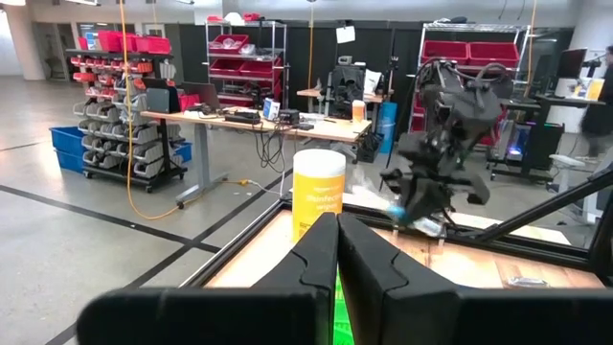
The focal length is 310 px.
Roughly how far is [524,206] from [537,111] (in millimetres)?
1206

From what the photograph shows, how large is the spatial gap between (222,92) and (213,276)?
16.080ft

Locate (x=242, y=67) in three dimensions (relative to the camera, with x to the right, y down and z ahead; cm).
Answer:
(-105.5, -171.4, 492.4)

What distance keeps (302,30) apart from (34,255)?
165.36 inches

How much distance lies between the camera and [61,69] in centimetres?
552.2

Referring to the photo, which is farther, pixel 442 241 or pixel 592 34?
pixel 592 34

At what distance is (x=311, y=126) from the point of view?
7.428ft

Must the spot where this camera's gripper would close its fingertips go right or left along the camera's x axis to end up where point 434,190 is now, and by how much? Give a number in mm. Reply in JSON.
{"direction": "right", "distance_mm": 179}

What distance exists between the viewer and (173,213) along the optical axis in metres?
2.54

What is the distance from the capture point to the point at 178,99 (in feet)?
8.36

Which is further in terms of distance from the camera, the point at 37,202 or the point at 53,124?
the point at 53,124

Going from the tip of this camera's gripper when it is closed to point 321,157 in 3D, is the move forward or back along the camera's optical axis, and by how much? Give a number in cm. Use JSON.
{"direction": "forward", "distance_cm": 51.9}

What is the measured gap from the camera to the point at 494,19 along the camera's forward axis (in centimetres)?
403.4

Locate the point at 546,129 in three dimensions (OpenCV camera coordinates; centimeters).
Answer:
(259.3, -49.7, 335.4)

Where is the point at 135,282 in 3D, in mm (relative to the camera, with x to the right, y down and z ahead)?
(-996, 613, 1766)

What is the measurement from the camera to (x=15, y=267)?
1.83 m

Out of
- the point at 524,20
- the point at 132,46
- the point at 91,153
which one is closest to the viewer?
the point at 132,46

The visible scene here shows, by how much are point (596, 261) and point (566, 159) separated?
2041 mm

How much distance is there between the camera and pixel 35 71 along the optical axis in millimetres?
5395

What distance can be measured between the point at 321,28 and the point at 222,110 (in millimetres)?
2707

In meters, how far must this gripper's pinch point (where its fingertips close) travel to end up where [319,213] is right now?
0.52

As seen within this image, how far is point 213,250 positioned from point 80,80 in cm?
221.4

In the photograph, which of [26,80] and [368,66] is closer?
[368,66]

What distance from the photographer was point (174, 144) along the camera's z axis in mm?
3283

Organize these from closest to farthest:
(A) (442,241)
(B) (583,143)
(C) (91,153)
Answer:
(A) (442,241), (C) (91,153), (B) (583,143)

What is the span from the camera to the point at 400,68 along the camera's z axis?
14.096 ft

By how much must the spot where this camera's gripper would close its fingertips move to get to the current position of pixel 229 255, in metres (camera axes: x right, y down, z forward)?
(-0.175, 0.147, 0.533)
